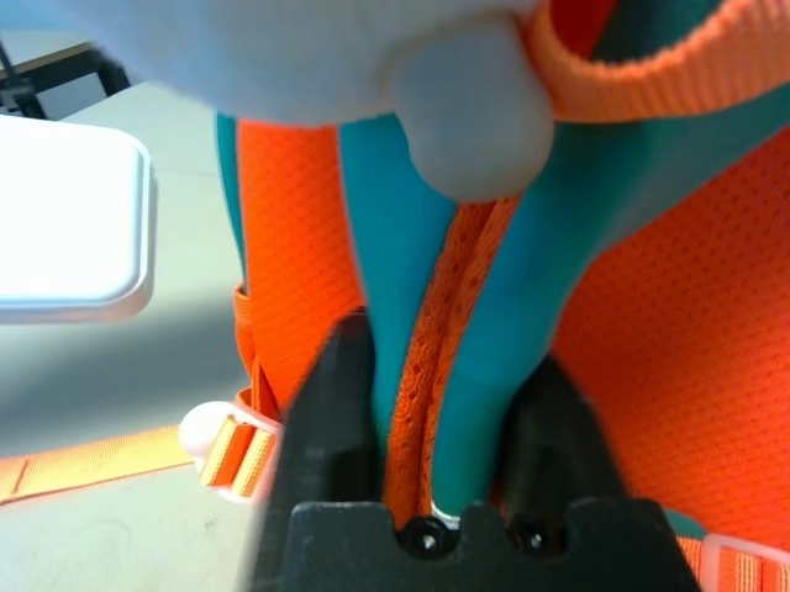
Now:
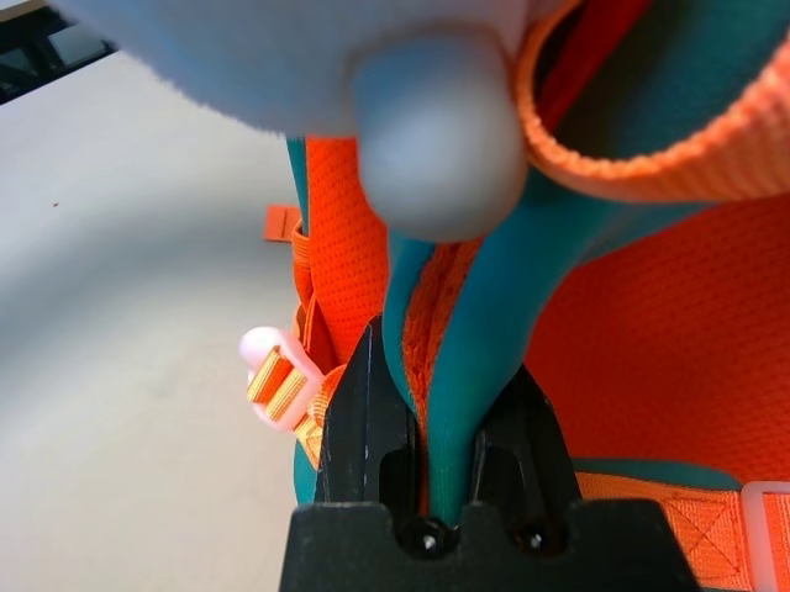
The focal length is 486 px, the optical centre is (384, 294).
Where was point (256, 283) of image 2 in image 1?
out of view
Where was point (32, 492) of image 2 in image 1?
out of view
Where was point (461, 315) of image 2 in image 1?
moved
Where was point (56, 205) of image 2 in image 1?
out of view
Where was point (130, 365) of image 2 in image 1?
out of view
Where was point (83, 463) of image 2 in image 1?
out of view
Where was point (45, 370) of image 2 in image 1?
out of view
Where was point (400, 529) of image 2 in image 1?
on the gripper
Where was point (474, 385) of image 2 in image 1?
moved
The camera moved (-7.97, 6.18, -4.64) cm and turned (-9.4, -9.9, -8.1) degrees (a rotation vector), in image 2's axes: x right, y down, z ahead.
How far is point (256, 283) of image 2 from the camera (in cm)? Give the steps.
In image 1: out of view, so can't triangulate
Estimated depth ~ 31.1 cm
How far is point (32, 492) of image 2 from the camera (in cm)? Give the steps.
In image 1: out of view, so can't triangulate
Estimated depth ~ 22.9 cm
